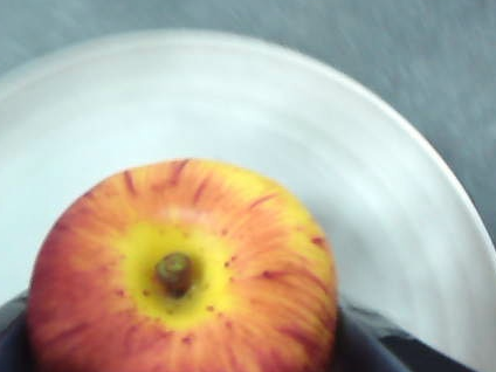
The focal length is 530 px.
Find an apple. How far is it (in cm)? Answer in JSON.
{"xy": [181, 305], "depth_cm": 9.9}
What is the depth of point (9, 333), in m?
0.105
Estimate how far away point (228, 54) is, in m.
0.186
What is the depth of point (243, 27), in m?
0.216
